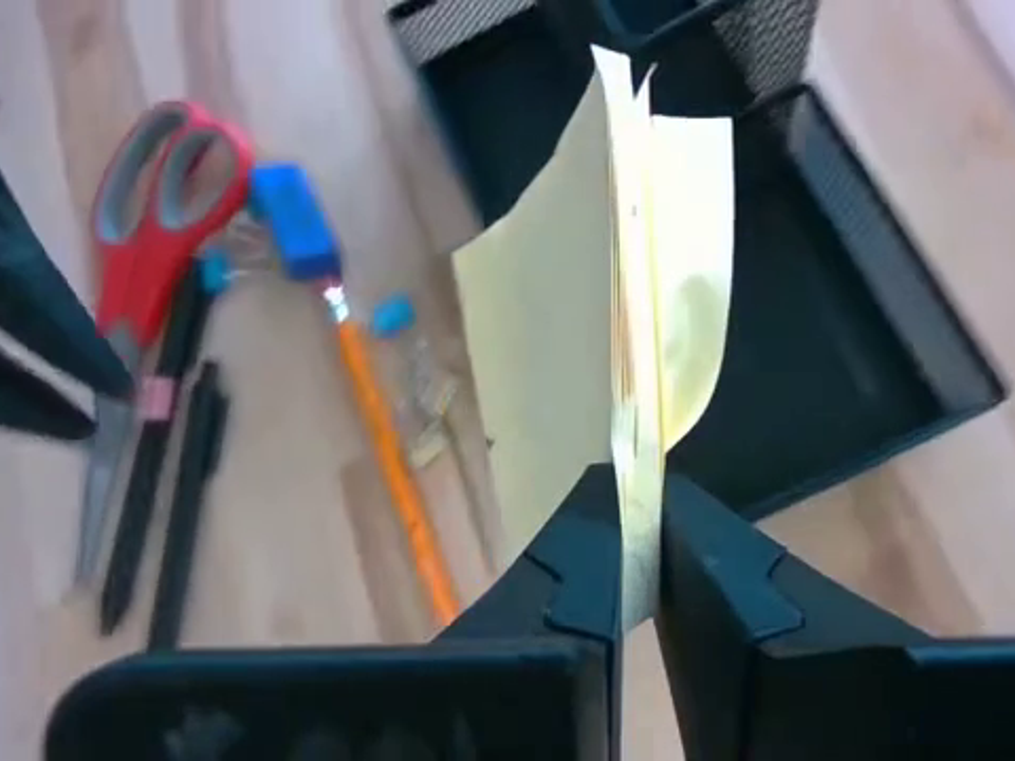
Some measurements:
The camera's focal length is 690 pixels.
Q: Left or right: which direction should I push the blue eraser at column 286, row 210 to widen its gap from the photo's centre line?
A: left
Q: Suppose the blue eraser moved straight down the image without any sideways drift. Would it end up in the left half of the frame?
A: yes
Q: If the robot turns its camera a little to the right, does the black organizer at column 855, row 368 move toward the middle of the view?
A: yes
